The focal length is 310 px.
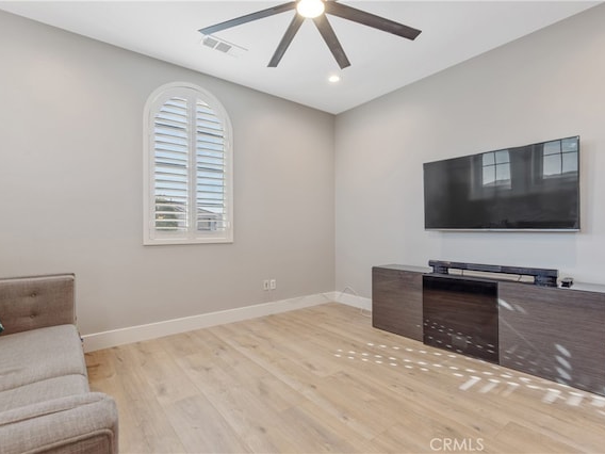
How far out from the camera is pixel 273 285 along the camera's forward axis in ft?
13.2

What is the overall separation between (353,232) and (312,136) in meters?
1.48

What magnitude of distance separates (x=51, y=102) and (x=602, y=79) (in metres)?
4.45

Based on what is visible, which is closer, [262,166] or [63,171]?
[63,171]

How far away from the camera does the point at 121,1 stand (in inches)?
93.5

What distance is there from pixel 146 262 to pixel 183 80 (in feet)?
6.40

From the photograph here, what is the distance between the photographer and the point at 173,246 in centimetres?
327

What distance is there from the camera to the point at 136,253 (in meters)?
3.06

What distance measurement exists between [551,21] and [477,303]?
242 centimetres

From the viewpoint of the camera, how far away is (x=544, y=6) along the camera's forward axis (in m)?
2.42

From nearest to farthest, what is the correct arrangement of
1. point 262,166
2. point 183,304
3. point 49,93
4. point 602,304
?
point 602,304 → point 49,93 → point 183,304 → point 262,166

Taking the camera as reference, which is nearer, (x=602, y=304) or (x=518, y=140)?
(x=602, y=304)

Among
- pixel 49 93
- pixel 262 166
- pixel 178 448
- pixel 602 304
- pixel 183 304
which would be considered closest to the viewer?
pixel 178 448

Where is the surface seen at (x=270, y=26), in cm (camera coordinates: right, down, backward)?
(-27, -168, -262)

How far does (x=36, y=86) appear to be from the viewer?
2.61 metres

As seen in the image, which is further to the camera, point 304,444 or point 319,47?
point 319,47

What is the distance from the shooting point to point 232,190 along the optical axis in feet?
12.1

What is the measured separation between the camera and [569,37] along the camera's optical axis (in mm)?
2545

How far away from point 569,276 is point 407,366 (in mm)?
1501

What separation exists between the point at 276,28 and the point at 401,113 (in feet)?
6.06

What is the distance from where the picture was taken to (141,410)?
190cm

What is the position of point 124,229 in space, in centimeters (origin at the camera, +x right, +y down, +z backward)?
(-170, 3, -299)

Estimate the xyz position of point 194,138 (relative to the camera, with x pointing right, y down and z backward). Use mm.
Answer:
(-1167, -960, -3381)
